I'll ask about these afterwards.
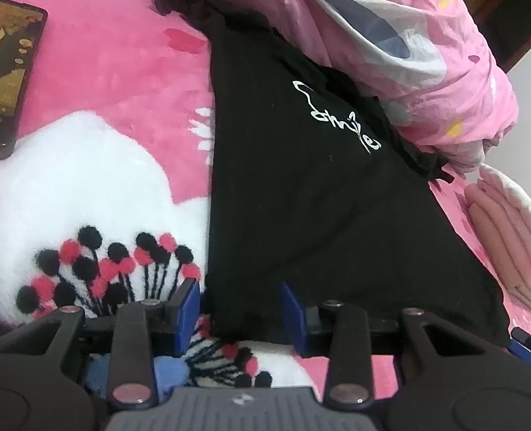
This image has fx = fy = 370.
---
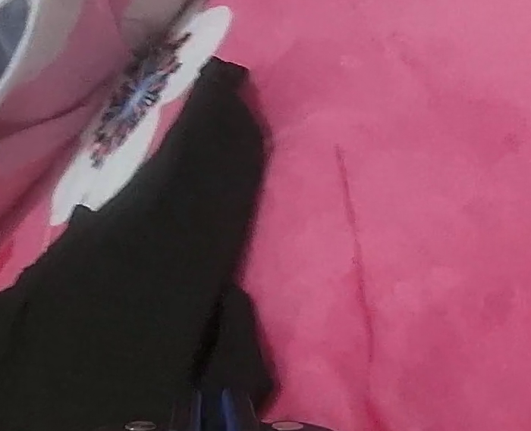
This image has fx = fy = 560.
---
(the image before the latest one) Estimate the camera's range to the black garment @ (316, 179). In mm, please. 329
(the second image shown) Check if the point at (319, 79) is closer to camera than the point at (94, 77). yes
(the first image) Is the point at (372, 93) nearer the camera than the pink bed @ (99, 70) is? no
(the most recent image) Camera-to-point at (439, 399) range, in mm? 133
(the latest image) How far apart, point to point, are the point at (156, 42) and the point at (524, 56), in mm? 402
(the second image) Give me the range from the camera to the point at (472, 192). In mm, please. 164
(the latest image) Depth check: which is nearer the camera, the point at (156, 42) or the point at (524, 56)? point at (524, 56)
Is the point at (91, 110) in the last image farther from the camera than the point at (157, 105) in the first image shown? yes
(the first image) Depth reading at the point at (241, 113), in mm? 310
